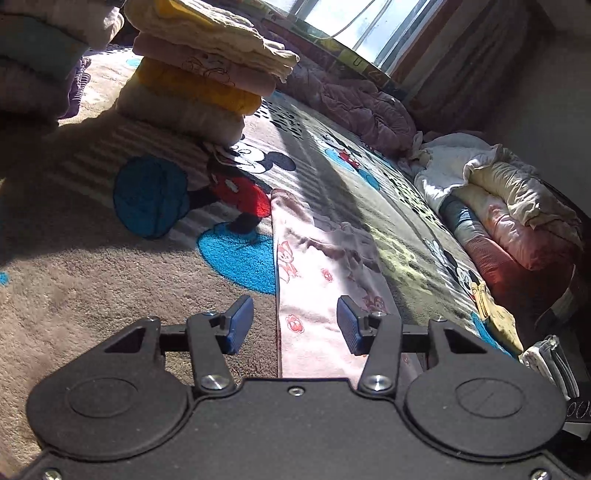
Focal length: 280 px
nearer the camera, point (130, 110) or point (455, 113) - point (130, 110)
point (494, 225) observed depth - 29.9 inches
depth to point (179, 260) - 7.6 inches
